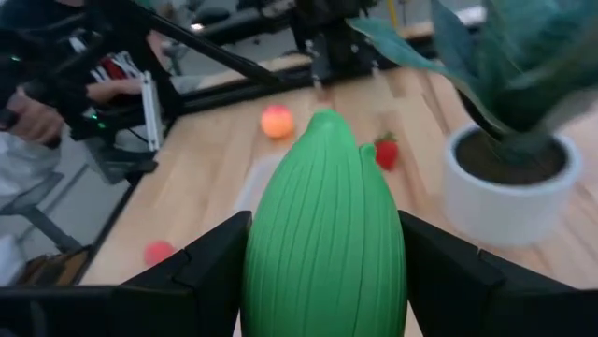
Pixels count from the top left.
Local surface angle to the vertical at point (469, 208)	1°
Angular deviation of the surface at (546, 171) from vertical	86°
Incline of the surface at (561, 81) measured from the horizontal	80°
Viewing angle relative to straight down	50°
